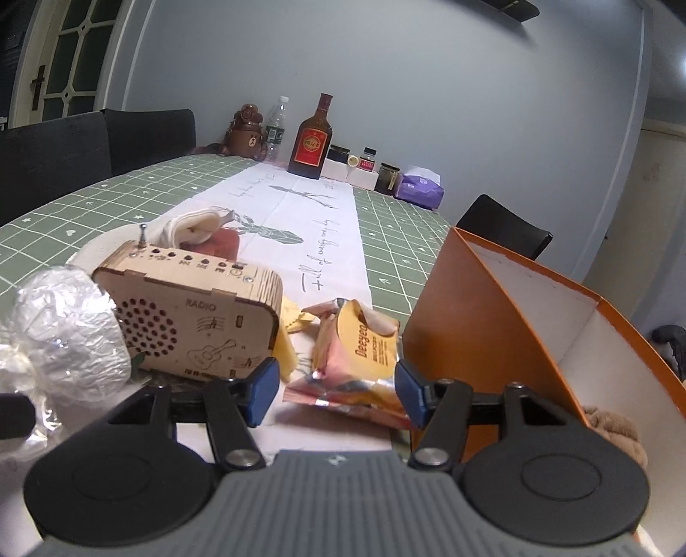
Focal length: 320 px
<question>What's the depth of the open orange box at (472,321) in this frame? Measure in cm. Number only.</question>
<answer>17.6</answer>
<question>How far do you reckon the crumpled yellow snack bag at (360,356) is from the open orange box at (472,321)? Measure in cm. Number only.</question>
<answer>7.4</answer>
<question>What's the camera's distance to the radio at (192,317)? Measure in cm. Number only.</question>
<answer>16.0</answer>
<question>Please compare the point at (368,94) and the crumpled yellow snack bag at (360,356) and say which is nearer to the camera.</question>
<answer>crumpled yellow snack bag at (360,356)</answer>
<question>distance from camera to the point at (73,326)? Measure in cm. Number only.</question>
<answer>10.7</answer>
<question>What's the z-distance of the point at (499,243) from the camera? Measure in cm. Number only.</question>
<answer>71.6</answer>
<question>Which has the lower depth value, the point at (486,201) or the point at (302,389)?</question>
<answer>point at (302,389)</answer>
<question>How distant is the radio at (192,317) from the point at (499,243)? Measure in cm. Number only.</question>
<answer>74.1</answer>
